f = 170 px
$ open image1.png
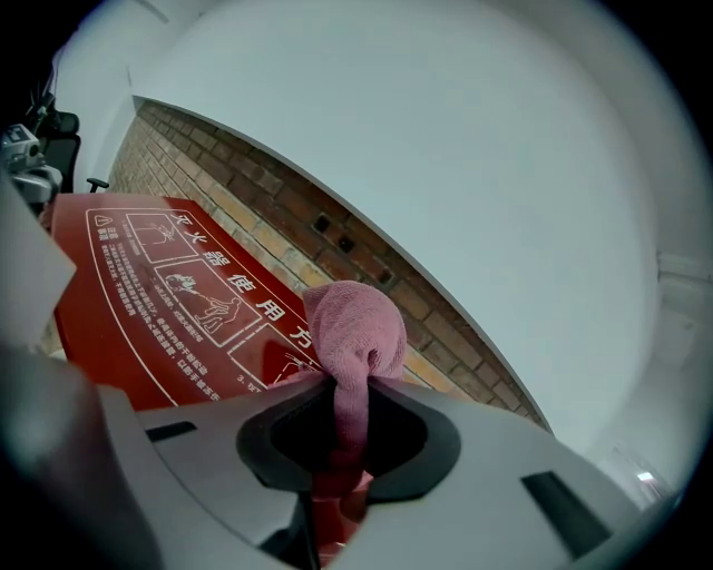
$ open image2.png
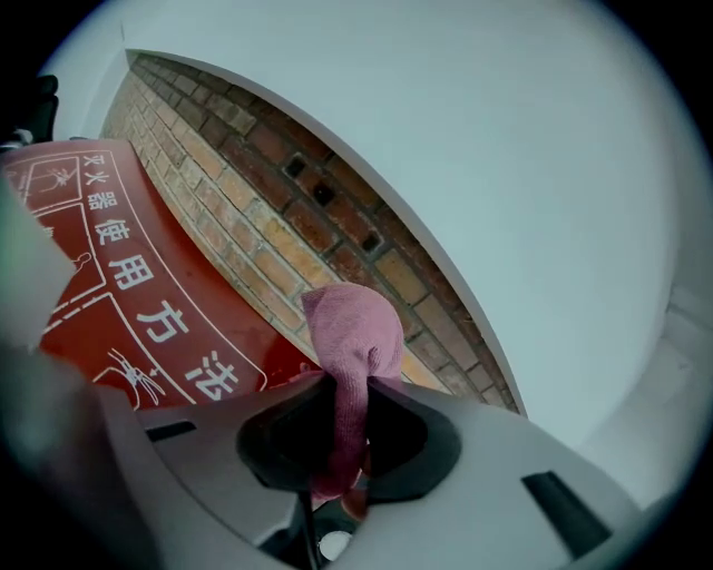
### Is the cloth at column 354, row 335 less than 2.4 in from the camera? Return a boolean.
False

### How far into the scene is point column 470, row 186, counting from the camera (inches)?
Approx. 5.1 in.

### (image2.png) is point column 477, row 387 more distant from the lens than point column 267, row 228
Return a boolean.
True

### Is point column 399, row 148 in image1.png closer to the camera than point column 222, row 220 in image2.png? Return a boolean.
True

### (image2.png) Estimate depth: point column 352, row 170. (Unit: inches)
Approx. 9.8 in.

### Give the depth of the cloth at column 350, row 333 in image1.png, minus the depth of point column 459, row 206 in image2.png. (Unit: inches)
-1.6 in.

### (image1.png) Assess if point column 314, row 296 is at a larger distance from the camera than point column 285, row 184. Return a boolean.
False

